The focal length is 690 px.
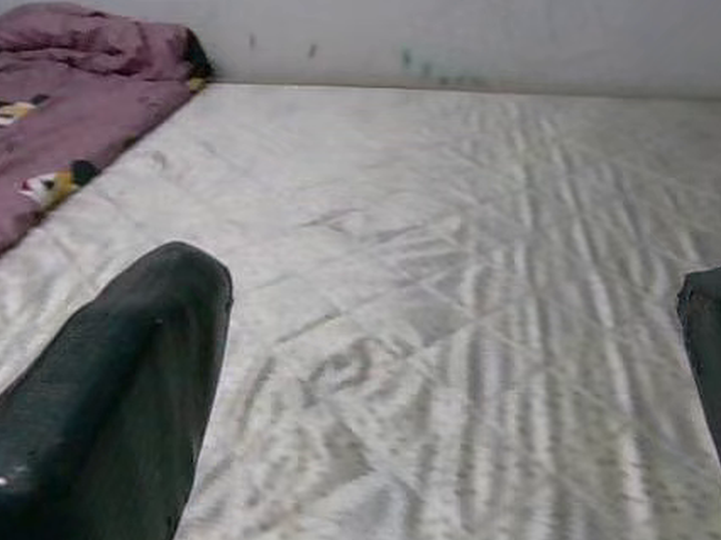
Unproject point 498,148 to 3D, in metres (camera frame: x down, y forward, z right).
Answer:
(-0.192, 1.073, 0.218)

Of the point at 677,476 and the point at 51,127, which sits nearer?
the point at 677,476

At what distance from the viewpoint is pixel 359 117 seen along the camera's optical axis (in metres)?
1.201

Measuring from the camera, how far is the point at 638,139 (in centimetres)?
108.8

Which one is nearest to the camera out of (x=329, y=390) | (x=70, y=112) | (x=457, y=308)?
(x=329, y=390)

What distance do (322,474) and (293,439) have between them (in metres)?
0.047

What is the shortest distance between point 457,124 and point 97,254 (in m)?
0.617

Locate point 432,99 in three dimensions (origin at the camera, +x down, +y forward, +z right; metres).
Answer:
(-0.318, 1.272, 0.135)

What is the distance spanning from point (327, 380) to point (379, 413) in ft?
0.222

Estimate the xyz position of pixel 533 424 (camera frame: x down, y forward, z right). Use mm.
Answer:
(134, 594, 151)

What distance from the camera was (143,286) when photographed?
8.1cm

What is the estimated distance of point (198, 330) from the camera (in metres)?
0.087

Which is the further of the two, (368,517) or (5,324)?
(5,324)

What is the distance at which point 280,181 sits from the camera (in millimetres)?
1002

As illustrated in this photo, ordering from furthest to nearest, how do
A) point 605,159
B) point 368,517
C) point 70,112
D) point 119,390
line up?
point 70,112
point 605,159
point 368,517
point 119,390

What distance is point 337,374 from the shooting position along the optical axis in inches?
25.89

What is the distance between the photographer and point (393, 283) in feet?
2.552

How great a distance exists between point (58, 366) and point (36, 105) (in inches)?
51.16

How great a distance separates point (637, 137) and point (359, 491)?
2.662 ft

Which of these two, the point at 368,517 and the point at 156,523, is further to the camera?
the point at 368,517

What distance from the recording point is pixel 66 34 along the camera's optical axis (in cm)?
132.7

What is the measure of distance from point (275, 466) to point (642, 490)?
0.293m

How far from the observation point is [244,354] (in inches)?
27.20
